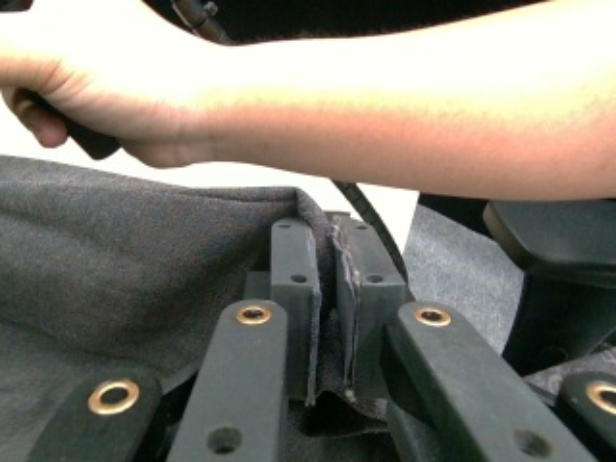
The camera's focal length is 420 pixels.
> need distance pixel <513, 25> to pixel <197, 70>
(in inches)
Approx. 5.2 inches.
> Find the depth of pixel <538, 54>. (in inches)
Approx. 6.6 inches.
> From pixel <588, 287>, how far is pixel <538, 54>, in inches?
Approx. 10.8 inches.
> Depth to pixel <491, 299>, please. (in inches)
Approx. 50.2 inches.
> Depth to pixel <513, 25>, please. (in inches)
Approx. 6.9 inches.
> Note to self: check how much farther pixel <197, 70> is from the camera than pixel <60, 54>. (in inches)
Approx. 1.2 inches.
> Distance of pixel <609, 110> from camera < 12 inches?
Yes.
